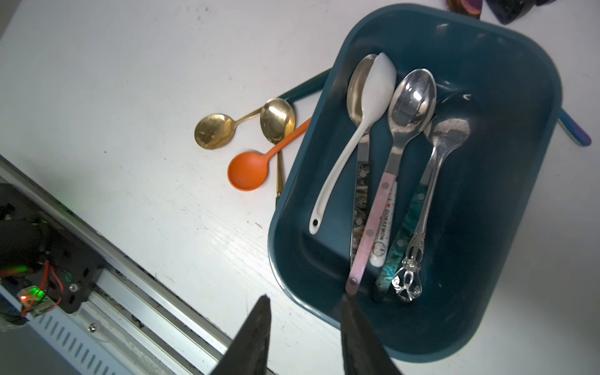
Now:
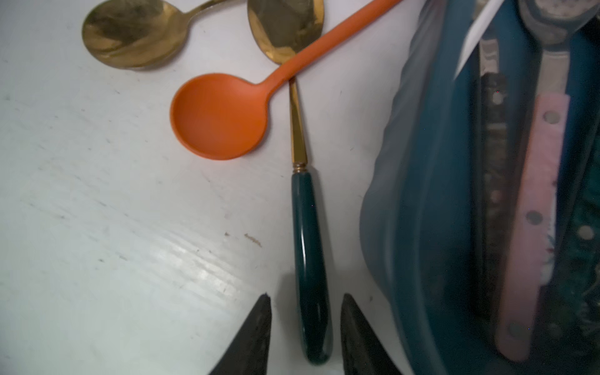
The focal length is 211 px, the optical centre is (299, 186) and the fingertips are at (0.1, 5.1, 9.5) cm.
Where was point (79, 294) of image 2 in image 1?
[189, 241]
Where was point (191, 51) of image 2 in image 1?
[236, 138]
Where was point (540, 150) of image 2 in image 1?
[377, 201]
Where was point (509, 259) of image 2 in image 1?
[357, 251]
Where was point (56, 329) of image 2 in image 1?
[180, 255]
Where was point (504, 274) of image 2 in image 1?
[354, 257]
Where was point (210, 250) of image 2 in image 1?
[240, 228]
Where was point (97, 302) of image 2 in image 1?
[195, 245]
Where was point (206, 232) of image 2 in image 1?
[239, 220]
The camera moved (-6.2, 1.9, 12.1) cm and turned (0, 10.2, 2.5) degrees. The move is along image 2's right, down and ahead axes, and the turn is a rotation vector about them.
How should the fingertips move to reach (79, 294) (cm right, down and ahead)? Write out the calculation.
In image 1: (189, 241)
Lens distortion: small
With the camera's turn undone = (189, 241) rotated by (0, -10.2, -2.5) degrees = (139, 254)
Parallax in x = 139 - 79 = 60 px
Pixels from centre = 139 - 299 = -160 px
Depth = (focal length * move right - pixels from centre * move ahead) / parallax = (211 * (-6.2) - (-160) * 12.1) / 60 = (-1308.2 - (-1936)) / 60 = 627.8 / 60 = 10.5 cm
Right of the camera: about -11.0 cm
Down from the camera: about 5.0 cm
Offset = (right, down, depth) - fingertips = (-11.0, 5.0, 10.5) - (0.1, 5.1, 9.5) = (-11.1, -0.1, 1.0) cm
If I closed now, would that point be between the fingertips? no
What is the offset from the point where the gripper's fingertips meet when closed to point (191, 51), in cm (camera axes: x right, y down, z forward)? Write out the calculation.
In image 1: (236, 138)
Lens distortion: small
With the camera's turn undone = (236, 138) rotated by (0, -10.2, -2.5) degrees = (190, 138)
Parallax in y = 138 - 51 = 87 px
Pixels from centre = 138 - 186 = -48 px
Depth = (focal length * move down - pixels from centre * move ahead) / parallax = (211 * 1.9 - (-48) * 12.1) / 87 = (400.9 - (-580.8)) / 87 = 981.7 / 87 = 11.3 cm
Right of the camera: about -5.8 cm
Down from the camera: about -6.8 cm
Offset = (right, down, depth) - fingertips = (-5.8, -6.8, 11.3) - (0.1, 5.1, 9.5) = (-5.9, -11.9, 1.8) cm
If I closed now, would that point be between the fingertips? no
